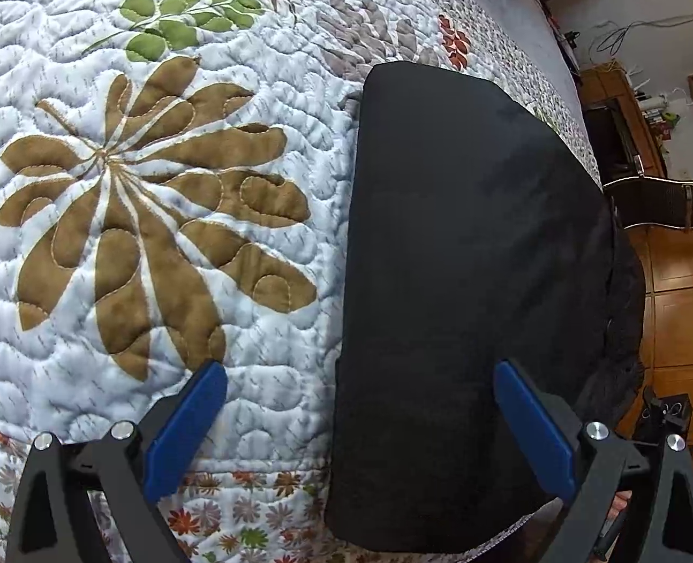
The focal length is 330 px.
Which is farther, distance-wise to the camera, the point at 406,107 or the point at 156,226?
the point at 406,107

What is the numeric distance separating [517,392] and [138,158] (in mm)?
164

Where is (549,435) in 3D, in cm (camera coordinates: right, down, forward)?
(5.6, 4.4, 7.2)

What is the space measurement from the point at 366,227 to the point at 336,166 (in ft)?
0.152

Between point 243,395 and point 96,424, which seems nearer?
point 96,424

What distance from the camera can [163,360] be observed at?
0.335ft

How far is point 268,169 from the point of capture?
0.143 metres

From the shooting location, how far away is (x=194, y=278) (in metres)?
0.115

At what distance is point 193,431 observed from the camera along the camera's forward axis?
89 millimetres

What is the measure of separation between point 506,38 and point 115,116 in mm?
626

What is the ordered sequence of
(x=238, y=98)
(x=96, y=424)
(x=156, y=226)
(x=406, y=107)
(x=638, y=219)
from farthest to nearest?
(x=638, y=219) → (x=406, y=107) → (x=238, y=98) → (x=156, y=226) → (x=96, y=424)

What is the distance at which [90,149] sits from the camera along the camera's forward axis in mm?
90

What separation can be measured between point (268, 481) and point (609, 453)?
12.6 cm

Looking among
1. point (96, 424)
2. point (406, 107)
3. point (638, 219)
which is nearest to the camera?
point (96, 424)

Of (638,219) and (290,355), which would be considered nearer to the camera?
(290,355)

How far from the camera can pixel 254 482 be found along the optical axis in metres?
0.116

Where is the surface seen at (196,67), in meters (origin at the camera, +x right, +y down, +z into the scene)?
(-0.073, -0.101, 0.121)

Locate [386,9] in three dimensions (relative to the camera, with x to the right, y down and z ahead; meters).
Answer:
(0.036, -0.260, 0.235)

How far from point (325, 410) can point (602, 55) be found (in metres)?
2.549

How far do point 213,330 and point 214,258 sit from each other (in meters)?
0.028

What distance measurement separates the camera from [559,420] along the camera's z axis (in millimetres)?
74

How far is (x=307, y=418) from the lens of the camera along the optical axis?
136mm

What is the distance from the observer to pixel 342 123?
0.591 feet
